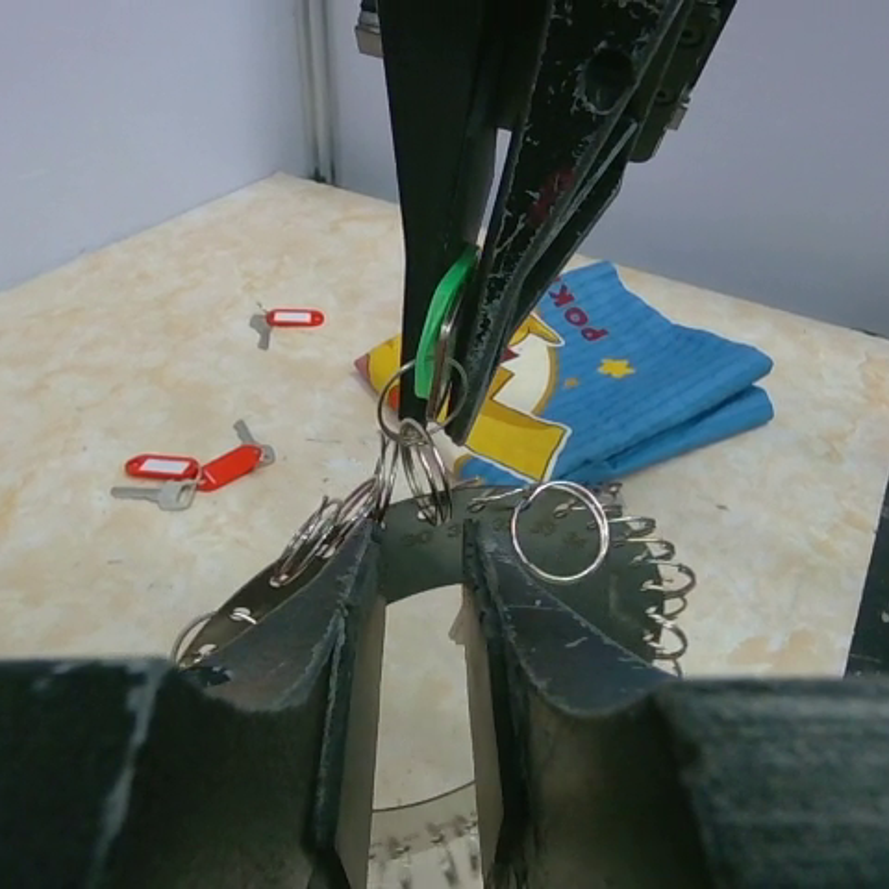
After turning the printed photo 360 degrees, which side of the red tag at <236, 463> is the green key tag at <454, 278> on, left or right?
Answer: right
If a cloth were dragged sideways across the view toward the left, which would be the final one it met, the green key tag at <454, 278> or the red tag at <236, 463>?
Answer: the red tag
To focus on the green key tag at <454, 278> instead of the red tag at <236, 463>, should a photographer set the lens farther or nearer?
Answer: nearer
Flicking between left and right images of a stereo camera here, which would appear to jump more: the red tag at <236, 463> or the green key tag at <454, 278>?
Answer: the green key tag
